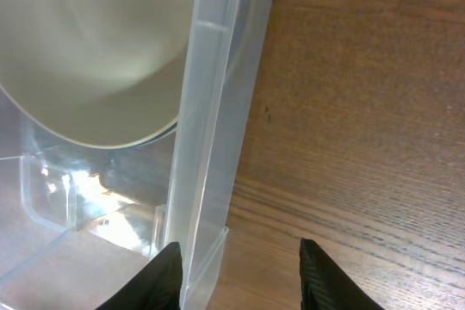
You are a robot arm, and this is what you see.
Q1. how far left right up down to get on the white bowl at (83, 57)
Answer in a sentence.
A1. Before approaching the white bowl at (83, 57), the arm must first move 12.8 cm left and 4.8 cm up.

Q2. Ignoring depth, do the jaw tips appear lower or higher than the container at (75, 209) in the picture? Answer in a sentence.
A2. The jaw tips are lower in the picture.

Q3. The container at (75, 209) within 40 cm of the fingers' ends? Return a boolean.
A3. True

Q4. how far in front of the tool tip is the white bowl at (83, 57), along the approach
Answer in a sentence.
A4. Along the gripper's pointing direction, the white bowl at (83, 57) lies ahead of the fingertips by 17.4 cm.

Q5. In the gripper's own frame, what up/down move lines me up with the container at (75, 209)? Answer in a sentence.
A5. In the gripper frame, the vertical correction needed to align with the container at (75, 209) is 10.9 cm down.

